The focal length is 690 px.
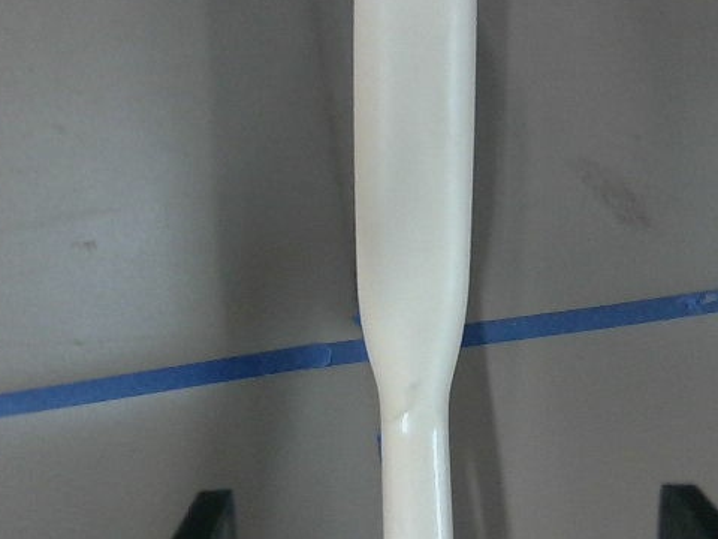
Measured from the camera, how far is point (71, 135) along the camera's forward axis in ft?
0.90

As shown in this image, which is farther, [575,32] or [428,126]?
[575,32]

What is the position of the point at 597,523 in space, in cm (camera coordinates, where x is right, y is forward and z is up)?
(10.6, 30.5, -11.2)

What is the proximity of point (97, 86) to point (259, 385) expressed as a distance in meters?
0.14

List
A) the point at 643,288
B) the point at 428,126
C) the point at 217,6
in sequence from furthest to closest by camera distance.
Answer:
the point at 643,288, the point at 217,6, the point at 428,126

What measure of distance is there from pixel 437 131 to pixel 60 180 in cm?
15.3

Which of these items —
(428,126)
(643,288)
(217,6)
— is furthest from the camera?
(643,288)

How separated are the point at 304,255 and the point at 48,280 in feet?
0.34

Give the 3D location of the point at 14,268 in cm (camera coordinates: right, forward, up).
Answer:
(-13.8, 28.3, 0.0)

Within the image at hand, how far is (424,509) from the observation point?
0.23 meters

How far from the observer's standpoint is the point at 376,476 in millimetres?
300

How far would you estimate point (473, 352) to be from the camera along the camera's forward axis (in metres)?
0.29

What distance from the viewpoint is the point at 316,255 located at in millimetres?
282

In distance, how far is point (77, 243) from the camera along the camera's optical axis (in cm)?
28.1

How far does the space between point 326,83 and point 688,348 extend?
0.613ft

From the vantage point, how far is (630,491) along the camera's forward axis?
0.30 meters

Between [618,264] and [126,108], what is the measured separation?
20.7cm

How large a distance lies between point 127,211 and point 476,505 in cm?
19.2

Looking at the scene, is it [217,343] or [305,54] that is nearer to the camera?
[305,54]

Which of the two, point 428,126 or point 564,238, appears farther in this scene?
point 564,238

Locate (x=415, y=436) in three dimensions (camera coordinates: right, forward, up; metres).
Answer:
(0.019, 0.233, -0.056)

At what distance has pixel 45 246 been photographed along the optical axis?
28.2 cm

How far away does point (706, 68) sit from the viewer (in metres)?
0.27
